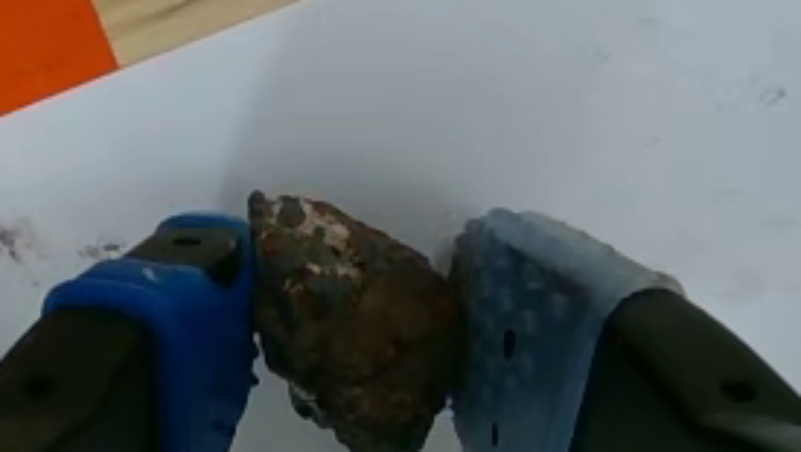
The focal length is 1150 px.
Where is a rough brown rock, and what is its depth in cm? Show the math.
Pixel: (353, 310)
Edges: (257, 326), (461, 326)
Size in pixels = 461 − 257 = 204 px
Real size ≈ 2.2 cm
Depth = focal length × real size / size in pixels = 1150 × 2.2 / 204 = 12.4 cm
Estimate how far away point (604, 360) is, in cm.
10.6
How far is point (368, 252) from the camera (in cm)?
12.3
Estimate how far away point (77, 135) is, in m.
0.12
